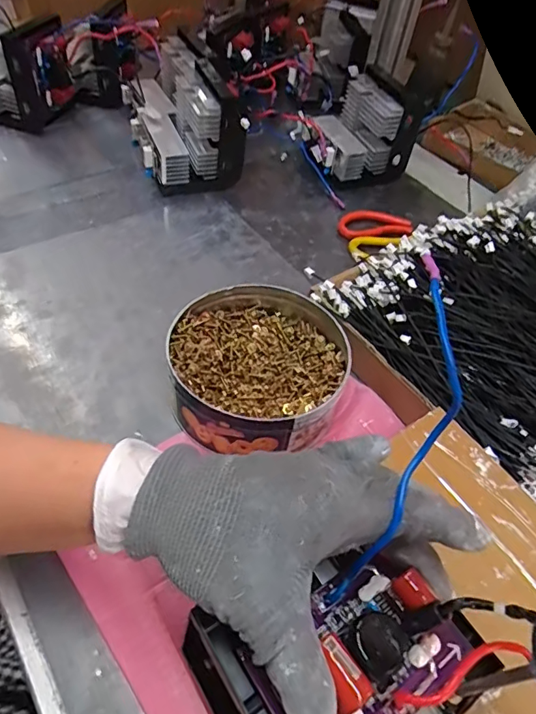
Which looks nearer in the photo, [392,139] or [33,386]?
[33,386]

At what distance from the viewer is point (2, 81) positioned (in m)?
0.636

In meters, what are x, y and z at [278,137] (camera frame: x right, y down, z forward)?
(0.018, -0.366, 0.821)

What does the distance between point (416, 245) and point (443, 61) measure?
47.0 cm

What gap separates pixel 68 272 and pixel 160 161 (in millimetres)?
190

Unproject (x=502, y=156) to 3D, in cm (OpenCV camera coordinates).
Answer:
(36.8, -31.5, 77.3)

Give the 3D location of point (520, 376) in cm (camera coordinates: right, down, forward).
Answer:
(22.2, 1.7, 43.2)

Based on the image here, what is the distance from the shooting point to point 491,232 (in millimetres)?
528

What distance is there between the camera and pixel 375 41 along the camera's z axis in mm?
664

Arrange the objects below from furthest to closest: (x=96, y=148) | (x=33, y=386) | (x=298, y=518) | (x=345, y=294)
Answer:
(x=96, y=148) > (x=345, y=294) > (x=33, y=386) > (x=298, y=518)

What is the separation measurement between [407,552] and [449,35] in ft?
2.653

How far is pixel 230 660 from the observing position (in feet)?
0.738

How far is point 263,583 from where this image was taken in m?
0.199

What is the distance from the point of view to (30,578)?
32.9 centimetres

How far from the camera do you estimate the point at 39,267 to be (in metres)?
0.518

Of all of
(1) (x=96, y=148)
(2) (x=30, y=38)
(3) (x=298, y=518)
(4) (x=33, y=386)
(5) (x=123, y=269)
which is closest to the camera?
(3) (x=298, y=518)

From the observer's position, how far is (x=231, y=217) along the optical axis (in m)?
0.602

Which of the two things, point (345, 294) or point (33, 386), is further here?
point (345, 294)

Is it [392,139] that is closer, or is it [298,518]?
[298,518]

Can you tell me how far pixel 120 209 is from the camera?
59.7 cm

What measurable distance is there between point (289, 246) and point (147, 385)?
25.0 centimetres

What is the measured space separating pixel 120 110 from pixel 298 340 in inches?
19.47

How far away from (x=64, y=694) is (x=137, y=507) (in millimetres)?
171
